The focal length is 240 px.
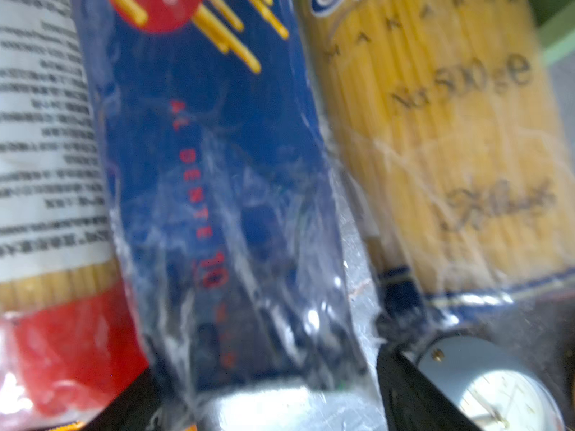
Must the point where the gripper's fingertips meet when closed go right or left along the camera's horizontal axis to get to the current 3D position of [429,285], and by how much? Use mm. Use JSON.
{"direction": "right", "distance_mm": 43}

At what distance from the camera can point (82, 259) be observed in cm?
7.4

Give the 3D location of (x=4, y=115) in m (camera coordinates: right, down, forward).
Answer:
(-0.084, -0.028, 0.071)

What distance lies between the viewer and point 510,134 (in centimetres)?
6.9

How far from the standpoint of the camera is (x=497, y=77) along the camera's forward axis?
0.070m

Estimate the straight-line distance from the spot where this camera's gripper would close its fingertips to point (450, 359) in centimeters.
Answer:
16.7

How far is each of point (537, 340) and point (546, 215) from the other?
241 millimetres

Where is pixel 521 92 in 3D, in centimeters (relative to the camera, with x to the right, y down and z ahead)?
(6.8, -3.3, 7.1)

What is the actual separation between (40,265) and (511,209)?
13.5 centimetres

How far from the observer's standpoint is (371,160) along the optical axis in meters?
0.075

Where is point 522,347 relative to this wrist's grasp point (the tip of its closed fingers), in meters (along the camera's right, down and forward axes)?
(0.215, 0.061, 0.126)

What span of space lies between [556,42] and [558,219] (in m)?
0.053

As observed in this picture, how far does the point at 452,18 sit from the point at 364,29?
0.081ft

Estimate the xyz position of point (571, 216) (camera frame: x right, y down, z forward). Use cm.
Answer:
(8.1, 0.0, 6.9)

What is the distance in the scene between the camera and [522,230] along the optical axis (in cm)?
6.8

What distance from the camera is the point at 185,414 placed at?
61 mm

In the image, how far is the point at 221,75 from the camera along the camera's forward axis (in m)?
0.060

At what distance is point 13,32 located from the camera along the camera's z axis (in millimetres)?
75

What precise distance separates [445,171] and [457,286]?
0.101ft

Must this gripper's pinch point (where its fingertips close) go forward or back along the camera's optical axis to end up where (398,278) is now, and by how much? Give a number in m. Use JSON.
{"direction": "back", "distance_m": 0.021}

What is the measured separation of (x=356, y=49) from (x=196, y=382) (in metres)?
0.098

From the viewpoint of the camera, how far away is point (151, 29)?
6.0 cm
